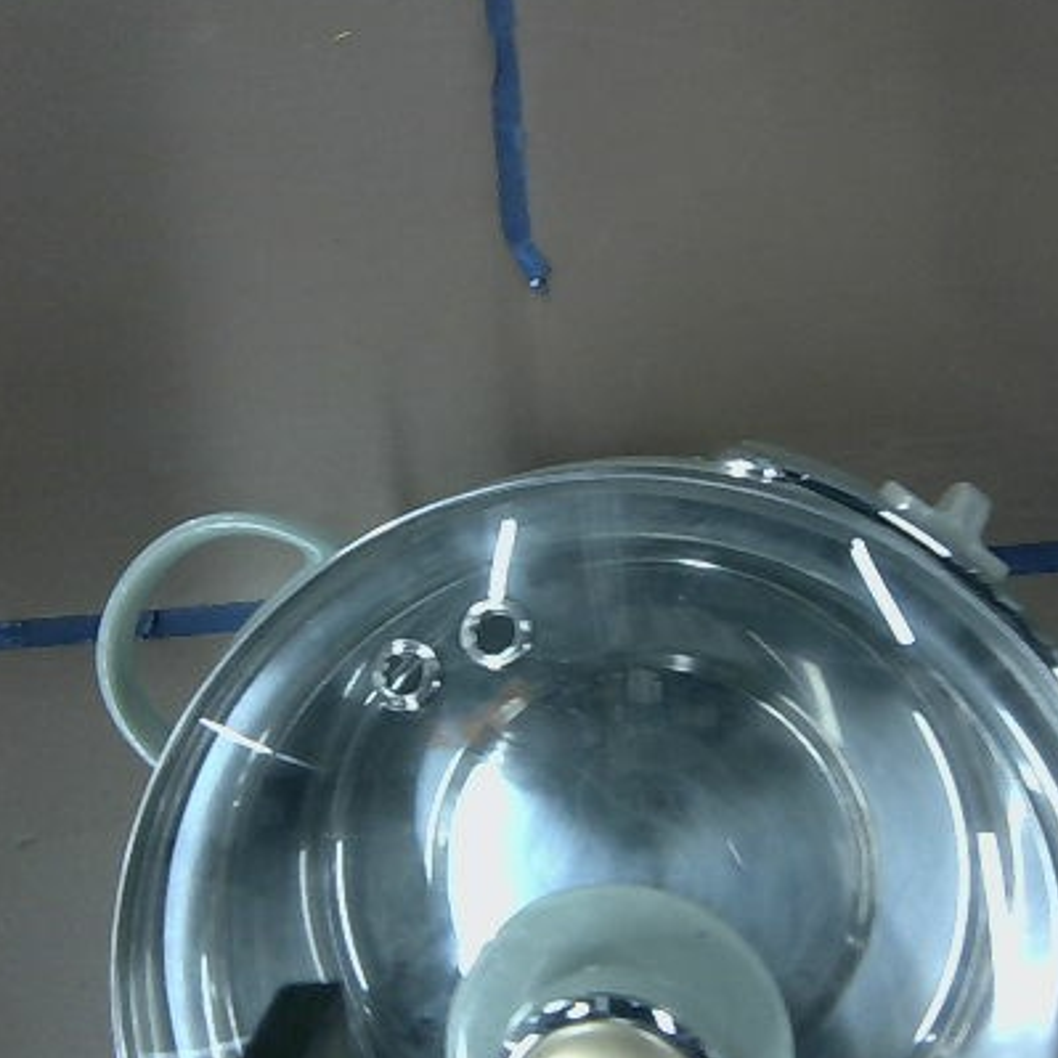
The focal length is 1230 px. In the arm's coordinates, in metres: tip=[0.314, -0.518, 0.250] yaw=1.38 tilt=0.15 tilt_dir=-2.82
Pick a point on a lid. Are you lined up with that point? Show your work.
Lid: pixel (711, 688)
Going straight down, the gripper lands at: (717, 766)
Gap right in the picture ~ -0.001 m
Gap up in the picture ~ 0.024 m
Picture right, in the arm's axes = (cos(yaw), sin(yaw)) = (cos(1.38), sin(1.38)) = (0.190, 0.982)
Picture up, in the arm's axes = (-sin(yaw), cos(yaw)) = (-0.982, 0.190)
Move = gap right * picture right + gap up * picture up = -0.001 * (0.190, 0.982) + 0.024 * (-0.982, 0.190) = (-0.024, 0.004) m
New position = tip + move = (0.314, -0.518) + (-0.024, 0.004) = (0.290, -0.514) m
Distance to move = sqrt((-0.024)**2 + 0.004**2) = 0.024 m
Lined up (within 0.02 m)? 0.024 >= 0.02, so no
